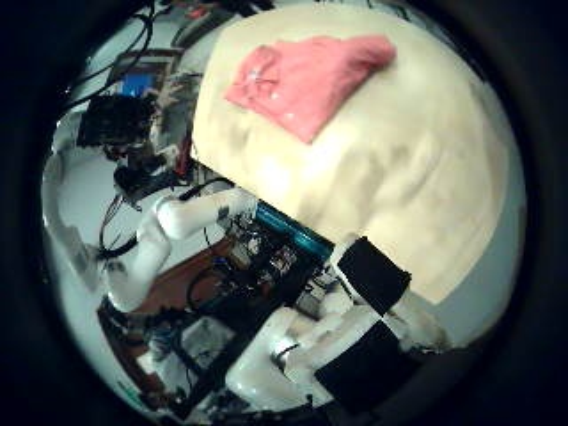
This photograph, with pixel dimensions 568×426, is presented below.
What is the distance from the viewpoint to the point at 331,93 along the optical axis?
19.3cm

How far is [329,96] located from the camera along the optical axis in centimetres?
19.8

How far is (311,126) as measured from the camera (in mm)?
248
